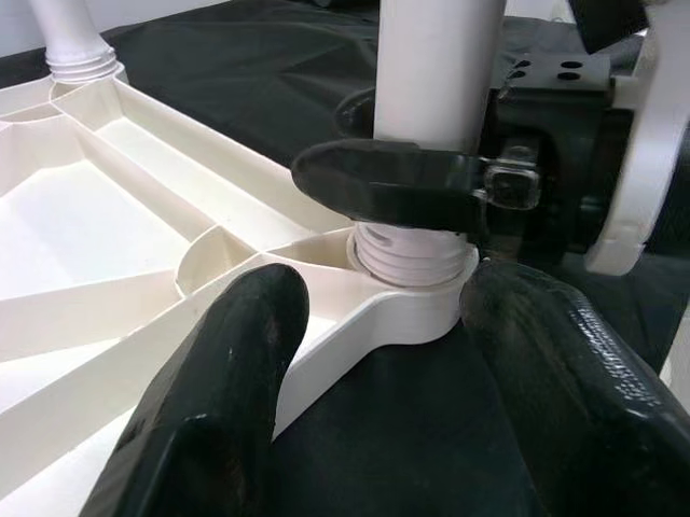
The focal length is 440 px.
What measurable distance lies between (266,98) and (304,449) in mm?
288

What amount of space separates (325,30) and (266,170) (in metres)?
0.325

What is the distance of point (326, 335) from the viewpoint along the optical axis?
154mm

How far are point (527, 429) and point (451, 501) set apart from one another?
7.9 centimetres

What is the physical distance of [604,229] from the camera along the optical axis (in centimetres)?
11.7

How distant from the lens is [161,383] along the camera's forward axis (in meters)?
0.064

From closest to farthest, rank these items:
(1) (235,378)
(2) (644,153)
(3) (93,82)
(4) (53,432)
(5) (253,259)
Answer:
1. (1) (235,378)
2. (2) (644,153)
3. (4) (53,432)
4. (5) (253,259)
5. (3) (93,82)

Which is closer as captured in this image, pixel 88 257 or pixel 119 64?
pixel 88 257

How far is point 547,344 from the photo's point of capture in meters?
0.067

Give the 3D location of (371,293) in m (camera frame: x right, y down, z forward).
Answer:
(0.007, 0.013, 0.171)

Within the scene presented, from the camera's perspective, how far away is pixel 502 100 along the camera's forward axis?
4.75 inches

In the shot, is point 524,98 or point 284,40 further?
point 284,40

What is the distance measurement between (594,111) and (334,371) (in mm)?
117

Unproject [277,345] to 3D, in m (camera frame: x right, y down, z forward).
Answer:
(-0.013, 0.015, 0.079)

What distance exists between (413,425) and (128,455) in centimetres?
11.5

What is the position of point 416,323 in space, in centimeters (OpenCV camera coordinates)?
(2.5, 2.5, 17.4)

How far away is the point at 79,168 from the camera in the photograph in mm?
305

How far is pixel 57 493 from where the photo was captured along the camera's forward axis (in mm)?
133

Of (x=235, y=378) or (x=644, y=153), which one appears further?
(x=644, y=153)

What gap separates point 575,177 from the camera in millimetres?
114

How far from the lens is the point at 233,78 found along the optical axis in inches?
15.60

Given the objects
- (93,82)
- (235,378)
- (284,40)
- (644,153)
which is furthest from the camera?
(284,40)

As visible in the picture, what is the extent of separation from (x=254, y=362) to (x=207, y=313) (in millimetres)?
14
